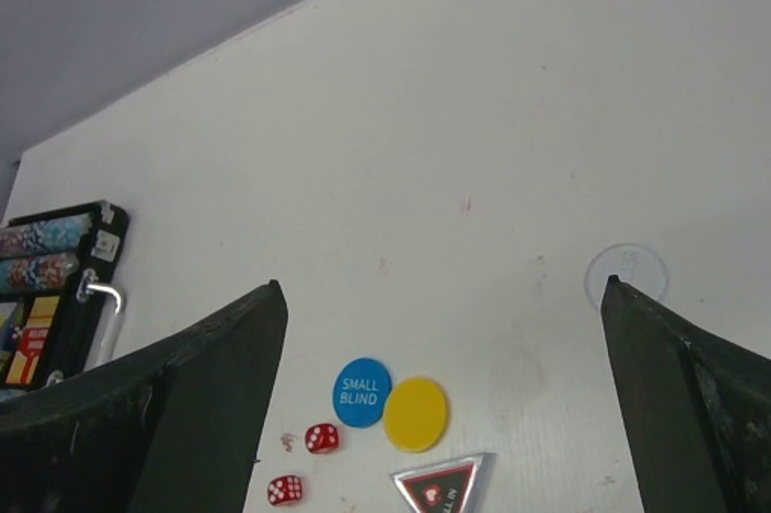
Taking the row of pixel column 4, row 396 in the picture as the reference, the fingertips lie above it.
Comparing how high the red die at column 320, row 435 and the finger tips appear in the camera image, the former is lower.
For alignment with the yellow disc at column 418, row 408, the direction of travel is left.
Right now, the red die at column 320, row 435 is 32.9 centimeters from the gripper tips.
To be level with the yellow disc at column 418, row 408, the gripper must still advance 8.2 centimeters.
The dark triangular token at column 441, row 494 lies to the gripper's left.
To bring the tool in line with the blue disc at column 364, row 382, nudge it left.
